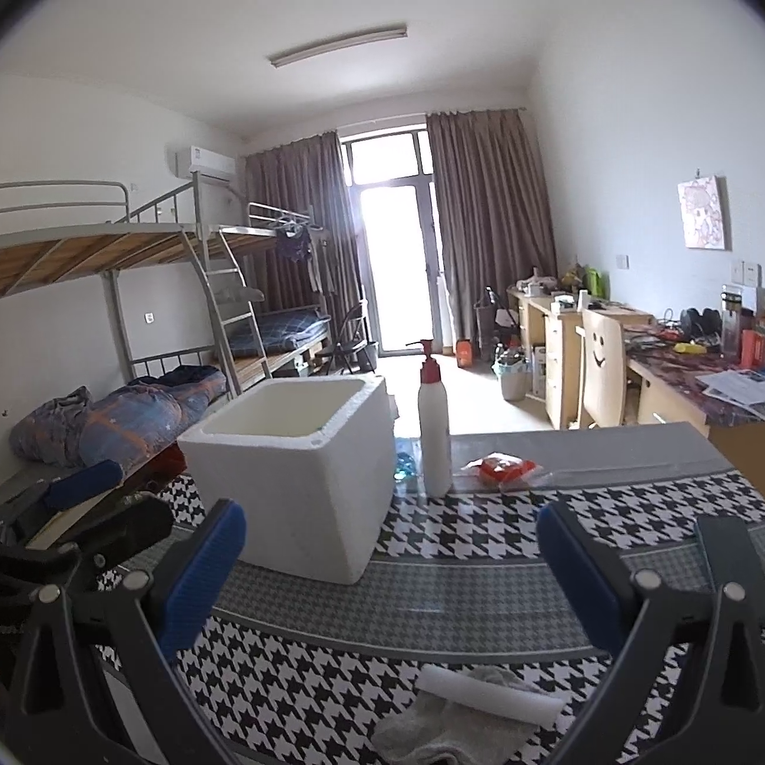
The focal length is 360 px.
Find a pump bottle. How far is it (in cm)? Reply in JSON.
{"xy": [434, 430], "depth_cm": 41.4}
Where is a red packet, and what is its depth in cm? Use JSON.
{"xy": [502, 468], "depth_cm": 44.3}
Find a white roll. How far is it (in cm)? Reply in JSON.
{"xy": [487, 695], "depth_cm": 17.6}
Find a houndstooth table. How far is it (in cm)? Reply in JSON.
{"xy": [684, 518], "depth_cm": 30.2}
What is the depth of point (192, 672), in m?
0.214
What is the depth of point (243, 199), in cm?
351.9
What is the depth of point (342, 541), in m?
0.296
